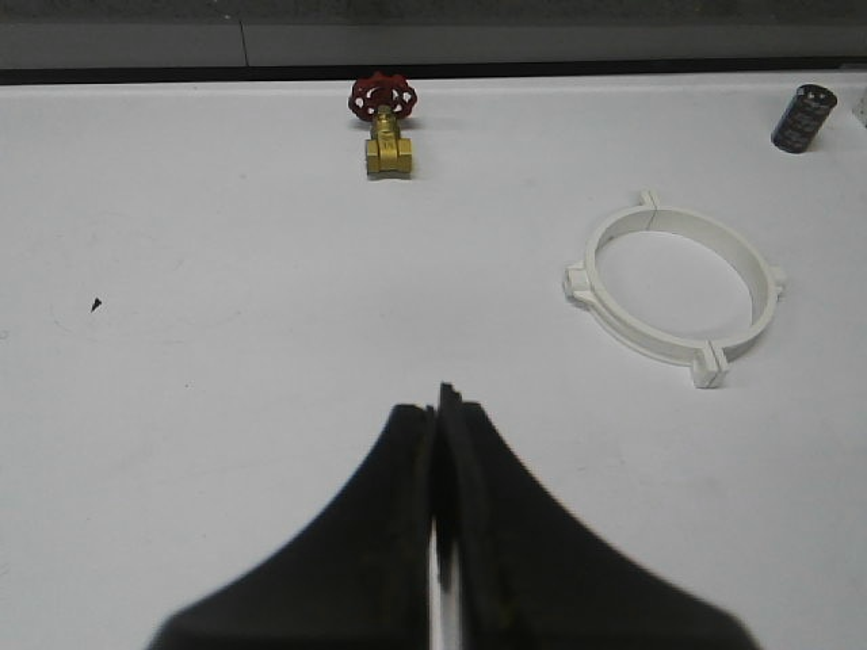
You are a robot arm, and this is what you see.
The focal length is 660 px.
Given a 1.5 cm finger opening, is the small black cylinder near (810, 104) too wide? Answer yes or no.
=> Yes.
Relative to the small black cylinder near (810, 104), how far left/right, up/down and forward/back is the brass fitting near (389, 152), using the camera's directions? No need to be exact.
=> Left by 32 cm, then down by 4 cm, then back by 3 cm.
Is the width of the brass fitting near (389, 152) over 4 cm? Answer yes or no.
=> No.
